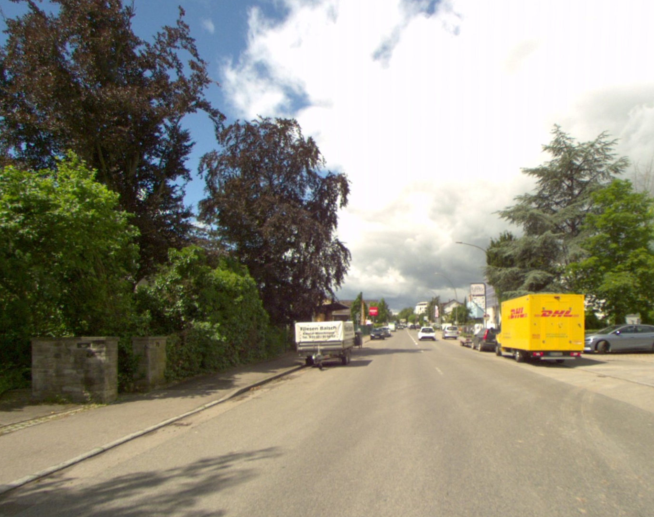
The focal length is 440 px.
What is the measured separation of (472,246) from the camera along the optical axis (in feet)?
127

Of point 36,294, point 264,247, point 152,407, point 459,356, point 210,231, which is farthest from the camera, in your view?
point 210,231

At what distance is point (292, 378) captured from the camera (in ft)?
48.1

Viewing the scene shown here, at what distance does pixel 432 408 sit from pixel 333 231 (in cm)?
1846

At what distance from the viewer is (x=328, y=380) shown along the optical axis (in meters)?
13.3

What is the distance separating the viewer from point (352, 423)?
23.9 feet

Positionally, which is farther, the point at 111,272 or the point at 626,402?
the point at 111,272

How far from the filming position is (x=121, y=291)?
11544 millimetres

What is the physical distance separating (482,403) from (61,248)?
9.94 m

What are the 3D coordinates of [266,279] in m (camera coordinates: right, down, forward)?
(-3.01, 1.25, 24.34)

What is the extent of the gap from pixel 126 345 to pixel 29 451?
481cm

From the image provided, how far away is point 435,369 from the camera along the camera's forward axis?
50.7 feet

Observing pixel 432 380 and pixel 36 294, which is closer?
pixel 36 294

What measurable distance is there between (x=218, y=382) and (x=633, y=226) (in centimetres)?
2248

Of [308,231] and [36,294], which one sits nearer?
[36,294]

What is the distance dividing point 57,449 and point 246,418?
2853 millimetres

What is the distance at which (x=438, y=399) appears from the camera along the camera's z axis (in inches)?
365

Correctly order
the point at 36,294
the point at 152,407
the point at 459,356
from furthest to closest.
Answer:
the point at 459,356 → the point at 36,294 → the point at 152,407

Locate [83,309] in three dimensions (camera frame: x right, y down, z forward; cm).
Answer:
(-641, 149, 1300)

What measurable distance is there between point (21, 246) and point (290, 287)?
14.9 metres

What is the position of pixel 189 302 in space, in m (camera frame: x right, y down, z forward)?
(-4.19, 1.49, 14.65)

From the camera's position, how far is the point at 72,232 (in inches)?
471

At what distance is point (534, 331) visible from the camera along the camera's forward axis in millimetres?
15525
